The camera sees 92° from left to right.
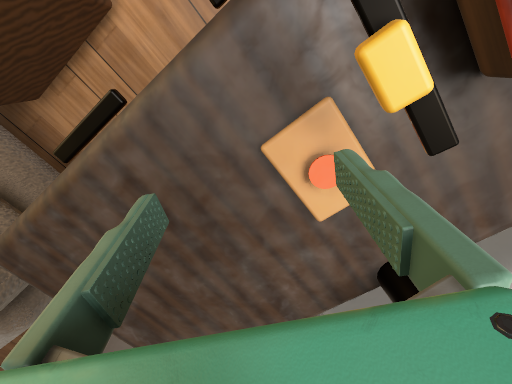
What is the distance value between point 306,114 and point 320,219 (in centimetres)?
14.5

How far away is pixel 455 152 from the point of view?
1.011 feet

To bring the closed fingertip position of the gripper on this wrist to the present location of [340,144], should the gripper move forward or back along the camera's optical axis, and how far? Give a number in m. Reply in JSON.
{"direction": "forward", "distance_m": 0.148}

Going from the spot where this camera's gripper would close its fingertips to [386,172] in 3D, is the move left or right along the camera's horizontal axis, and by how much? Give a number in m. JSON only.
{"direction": "right", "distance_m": 0.061}

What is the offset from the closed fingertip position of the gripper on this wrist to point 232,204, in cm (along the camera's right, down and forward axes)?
(-2.8, 1.9, 20.3)

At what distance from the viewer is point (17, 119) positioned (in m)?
1.058

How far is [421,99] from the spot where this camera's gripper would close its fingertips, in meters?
0.128

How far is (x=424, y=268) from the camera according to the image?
75mm

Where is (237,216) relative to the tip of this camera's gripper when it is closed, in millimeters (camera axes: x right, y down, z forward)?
(-21, 37, 213)

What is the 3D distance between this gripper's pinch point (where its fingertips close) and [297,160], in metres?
0.173

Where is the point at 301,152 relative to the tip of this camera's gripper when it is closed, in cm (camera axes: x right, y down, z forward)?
(6.1, -4.7, 15.4)

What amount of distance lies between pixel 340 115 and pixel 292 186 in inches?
4.03

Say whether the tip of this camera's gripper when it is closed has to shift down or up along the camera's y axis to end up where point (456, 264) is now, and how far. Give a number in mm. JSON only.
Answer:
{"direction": "down", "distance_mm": 19}

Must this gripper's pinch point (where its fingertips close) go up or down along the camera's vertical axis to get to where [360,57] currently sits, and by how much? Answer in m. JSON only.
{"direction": "up", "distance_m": 0.074}

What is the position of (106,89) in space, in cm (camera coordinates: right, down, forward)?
(-60.4, -41.4, 99.5)

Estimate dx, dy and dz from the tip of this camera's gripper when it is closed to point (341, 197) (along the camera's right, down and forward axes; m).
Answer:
(0.119, 0.009, 0.181)

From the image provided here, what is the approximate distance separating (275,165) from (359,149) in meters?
0.103

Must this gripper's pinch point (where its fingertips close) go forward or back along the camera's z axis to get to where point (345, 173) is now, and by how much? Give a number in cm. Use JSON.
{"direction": "back", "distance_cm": 2.6}

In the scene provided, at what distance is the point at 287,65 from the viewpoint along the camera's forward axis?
267 mm

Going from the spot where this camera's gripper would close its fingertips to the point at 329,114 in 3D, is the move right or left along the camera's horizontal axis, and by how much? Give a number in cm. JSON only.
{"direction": "right", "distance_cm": 8.9}
